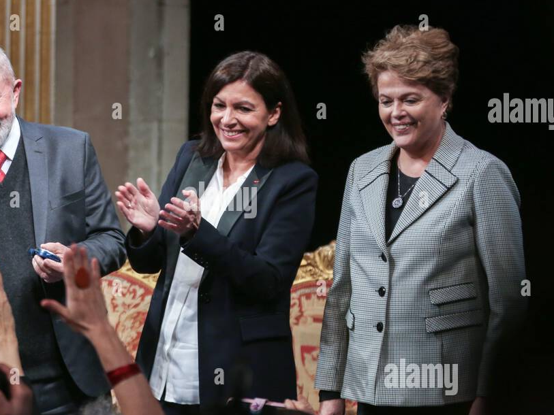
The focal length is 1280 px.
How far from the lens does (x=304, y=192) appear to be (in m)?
4.26

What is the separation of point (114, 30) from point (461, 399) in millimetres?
2030

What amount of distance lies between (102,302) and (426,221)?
112 cm

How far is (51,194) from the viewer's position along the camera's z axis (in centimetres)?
431

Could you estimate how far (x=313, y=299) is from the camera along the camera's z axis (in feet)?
16.0

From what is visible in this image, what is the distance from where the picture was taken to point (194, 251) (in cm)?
408

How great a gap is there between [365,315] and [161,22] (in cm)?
158

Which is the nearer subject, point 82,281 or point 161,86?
point 82,281

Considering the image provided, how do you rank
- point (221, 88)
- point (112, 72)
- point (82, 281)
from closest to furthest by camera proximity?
point (82, 281) < point (221, 88) < point (112, 72)

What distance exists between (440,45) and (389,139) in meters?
0.44

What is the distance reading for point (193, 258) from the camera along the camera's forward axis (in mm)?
4103

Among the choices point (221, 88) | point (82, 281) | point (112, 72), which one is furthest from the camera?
point (112, 72)

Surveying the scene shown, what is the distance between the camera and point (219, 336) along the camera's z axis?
165 inches

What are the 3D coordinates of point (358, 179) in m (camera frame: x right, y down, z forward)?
(0.27, -0.09, 4.30)

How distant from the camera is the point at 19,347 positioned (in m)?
4.30

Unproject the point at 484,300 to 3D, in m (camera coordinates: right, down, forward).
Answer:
(0.67, 0.30, 4.18)

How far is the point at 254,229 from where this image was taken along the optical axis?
4239mm

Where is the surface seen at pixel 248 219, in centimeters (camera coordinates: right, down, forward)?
(-10, 4, 424)

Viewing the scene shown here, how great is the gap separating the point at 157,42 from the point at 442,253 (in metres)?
1.59

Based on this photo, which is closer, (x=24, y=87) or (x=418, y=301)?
(x=418, y=301)

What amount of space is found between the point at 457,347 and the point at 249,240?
0.76m

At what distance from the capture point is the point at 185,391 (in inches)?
166
